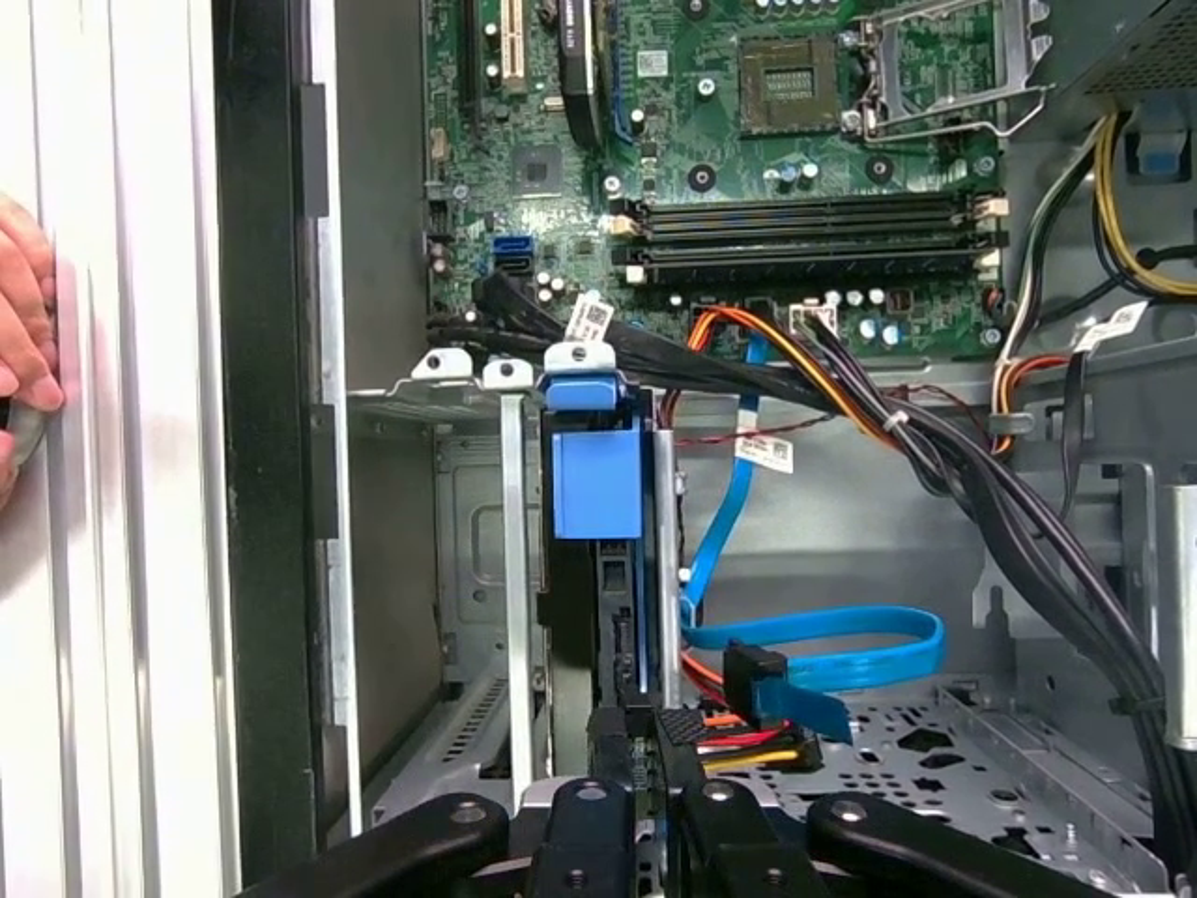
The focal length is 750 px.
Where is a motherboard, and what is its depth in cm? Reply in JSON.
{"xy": [676, 158], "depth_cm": 32.0}
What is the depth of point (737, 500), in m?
0.266
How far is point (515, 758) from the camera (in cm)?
18.6
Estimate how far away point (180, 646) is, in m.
0.356
